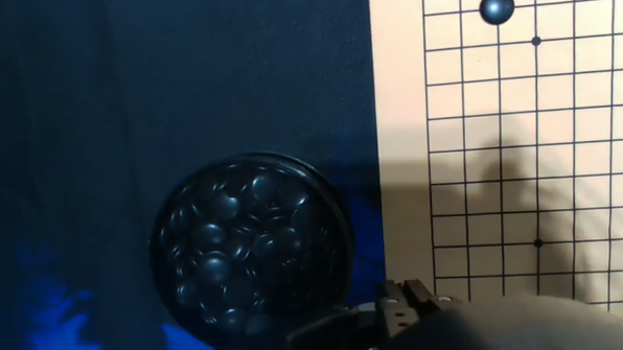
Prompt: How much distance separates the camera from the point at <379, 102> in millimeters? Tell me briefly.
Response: I'd say 324 millimetres.

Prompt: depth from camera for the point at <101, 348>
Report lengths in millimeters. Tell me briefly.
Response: Close to 376 millimetres.

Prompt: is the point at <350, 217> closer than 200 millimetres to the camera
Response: Nope.

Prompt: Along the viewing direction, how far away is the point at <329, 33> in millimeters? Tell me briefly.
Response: It's 321 millimetres away.

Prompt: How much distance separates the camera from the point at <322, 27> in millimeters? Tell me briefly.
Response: 321 millimetres or so.

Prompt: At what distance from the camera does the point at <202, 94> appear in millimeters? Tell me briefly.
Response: I'd estimate 338 millimetres.

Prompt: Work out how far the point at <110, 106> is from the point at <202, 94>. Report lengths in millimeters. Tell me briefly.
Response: That's roughly 69 millimetres.

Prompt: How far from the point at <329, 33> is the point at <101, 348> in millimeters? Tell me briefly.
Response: approx 297 millimetres

